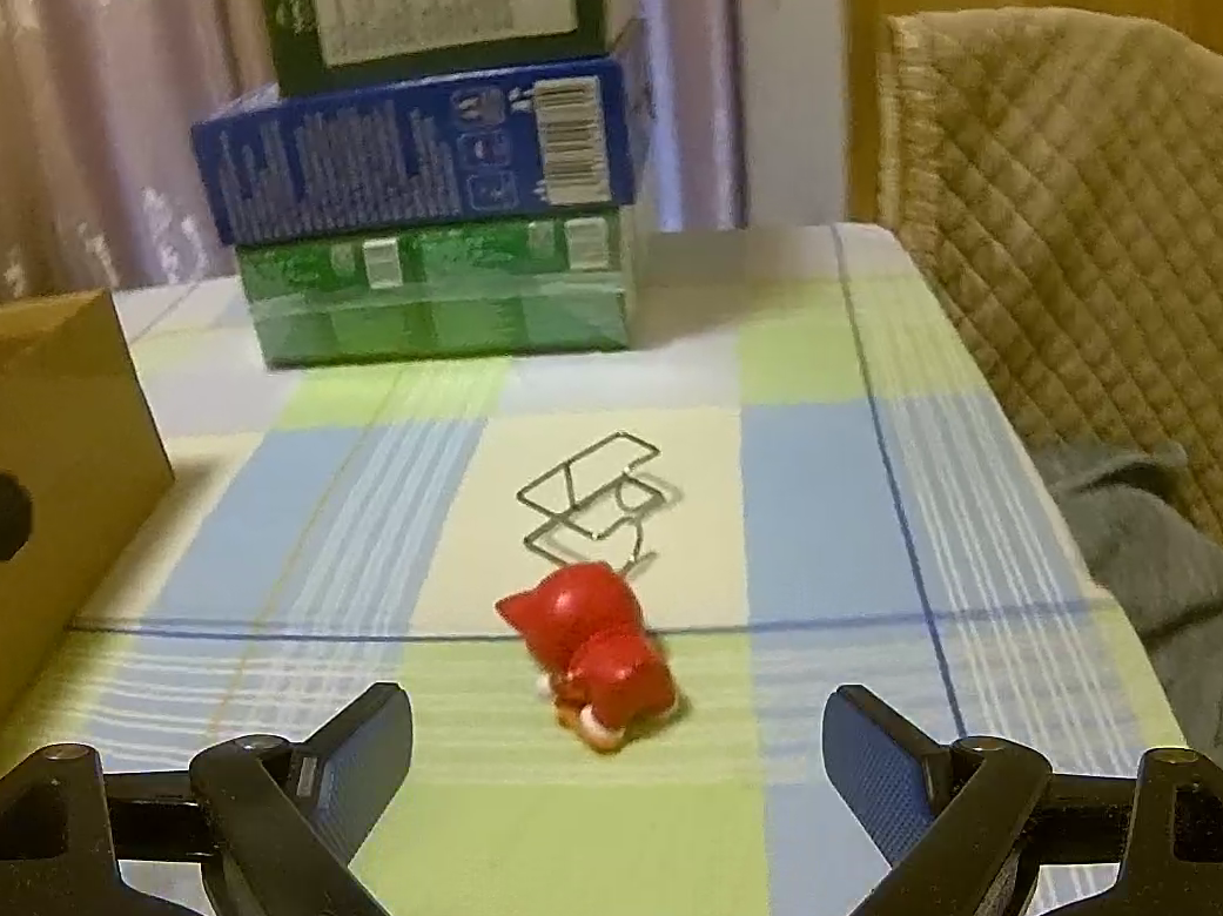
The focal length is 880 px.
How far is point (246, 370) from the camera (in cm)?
60.5
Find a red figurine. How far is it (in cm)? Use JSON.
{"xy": [577, 622], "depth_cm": 32.4}
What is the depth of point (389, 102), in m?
0.473
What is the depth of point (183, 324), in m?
0.695
